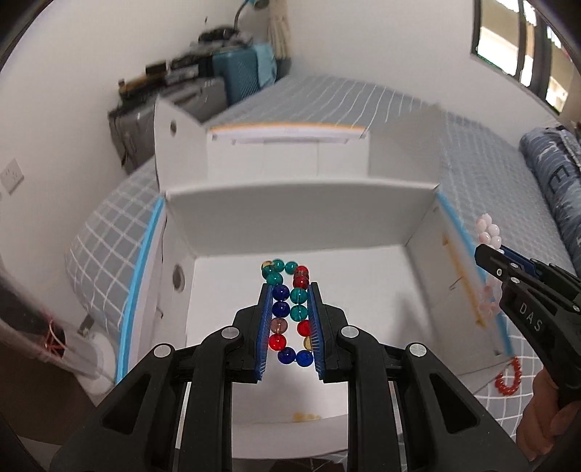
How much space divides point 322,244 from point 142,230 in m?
0.303

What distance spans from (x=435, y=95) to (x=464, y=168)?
573 mm

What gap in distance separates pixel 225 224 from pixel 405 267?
0.257 m

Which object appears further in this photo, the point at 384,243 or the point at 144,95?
the point at 144,95

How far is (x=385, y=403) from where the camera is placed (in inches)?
1.65

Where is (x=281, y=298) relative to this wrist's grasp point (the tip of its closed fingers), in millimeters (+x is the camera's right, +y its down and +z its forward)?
(-4, -2, -10)

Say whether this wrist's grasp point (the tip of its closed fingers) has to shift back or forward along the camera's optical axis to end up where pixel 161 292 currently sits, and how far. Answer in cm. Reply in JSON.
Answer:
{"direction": "forward", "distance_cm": 6.0}

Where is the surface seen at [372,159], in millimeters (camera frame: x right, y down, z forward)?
(177, -166, 427)

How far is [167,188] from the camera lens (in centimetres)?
21.6

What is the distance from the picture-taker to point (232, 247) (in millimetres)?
289

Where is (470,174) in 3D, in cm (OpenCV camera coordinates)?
(59.1, -20.8, 52.5)

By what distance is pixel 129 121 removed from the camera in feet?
1.586

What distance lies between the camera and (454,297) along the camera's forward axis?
0.672 feet

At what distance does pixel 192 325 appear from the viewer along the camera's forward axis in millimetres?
240

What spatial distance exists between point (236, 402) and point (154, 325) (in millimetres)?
119

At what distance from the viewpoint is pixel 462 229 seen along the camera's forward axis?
7.68 inches

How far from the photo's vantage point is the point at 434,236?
24.6cm

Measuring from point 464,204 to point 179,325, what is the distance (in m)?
0.615

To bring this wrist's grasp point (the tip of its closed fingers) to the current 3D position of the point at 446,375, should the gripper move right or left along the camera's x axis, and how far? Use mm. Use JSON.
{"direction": "right", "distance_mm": 49}

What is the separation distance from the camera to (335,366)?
0.062m

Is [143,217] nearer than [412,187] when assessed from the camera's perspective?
No

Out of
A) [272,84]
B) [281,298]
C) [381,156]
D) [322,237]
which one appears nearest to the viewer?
[281,298]

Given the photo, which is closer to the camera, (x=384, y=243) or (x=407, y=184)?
(x=407, y=184)

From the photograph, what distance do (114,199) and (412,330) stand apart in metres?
0.595

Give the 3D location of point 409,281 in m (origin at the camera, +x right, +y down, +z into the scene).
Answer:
(0.174, 0.061, 0.283)

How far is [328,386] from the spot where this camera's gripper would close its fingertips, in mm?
151

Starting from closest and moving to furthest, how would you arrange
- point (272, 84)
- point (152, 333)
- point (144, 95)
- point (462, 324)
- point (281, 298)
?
point (281, 298), point (152, 333), point (462, 324), point (144, 95), point (272, 84)
